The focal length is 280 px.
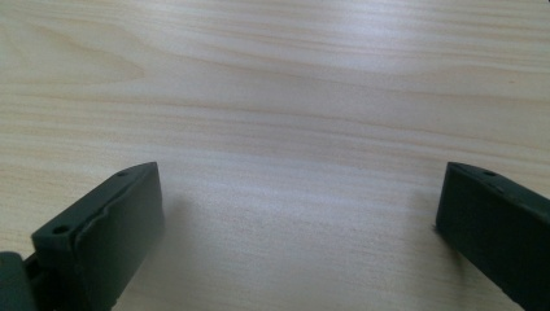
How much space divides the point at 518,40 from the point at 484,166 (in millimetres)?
78

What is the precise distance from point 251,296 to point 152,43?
122mm

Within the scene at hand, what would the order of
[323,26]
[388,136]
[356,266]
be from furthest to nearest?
1. [323,26]
2. [388,136]
3. [356,266]

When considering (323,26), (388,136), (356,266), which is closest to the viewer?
(356,266)

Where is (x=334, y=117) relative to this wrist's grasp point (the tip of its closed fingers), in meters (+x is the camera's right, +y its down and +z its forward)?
(0.017, -0.023, 0.008)

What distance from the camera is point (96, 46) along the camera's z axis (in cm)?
13.5

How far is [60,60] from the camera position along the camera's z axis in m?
0.131

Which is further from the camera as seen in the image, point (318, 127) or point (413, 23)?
point (413, 23)

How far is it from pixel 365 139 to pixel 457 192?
0.142ft

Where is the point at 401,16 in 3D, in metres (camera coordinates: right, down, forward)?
(0.067, -0.073, 0.147)

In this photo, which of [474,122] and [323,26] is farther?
[323,26]

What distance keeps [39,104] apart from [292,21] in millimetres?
123

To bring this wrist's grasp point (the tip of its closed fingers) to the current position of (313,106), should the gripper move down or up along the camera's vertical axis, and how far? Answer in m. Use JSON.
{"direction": "up", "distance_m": 0.027}

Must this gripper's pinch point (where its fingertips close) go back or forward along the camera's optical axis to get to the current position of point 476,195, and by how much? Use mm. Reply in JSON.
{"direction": "back", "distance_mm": 40}

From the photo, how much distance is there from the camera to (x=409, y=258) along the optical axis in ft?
0.318

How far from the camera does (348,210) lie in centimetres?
10.3

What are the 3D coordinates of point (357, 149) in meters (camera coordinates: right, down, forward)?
(0.033, -0.002, 0.114)

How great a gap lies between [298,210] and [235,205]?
23mm

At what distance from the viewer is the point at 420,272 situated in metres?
0.095

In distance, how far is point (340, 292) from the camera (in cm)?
9.2

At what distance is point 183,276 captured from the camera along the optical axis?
3.66 inches

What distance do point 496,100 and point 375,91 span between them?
5.4cm

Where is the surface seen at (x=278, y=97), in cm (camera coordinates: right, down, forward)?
(0.2, -2.5, 12.4)

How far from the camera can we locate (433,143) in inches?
4.56

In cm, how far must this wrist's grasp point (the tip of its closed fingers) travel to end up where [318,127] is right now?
2.1

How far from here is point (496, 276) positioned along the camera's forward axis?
6.9 centimetres

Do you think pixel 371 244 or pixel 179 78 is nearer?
pixel 371 244
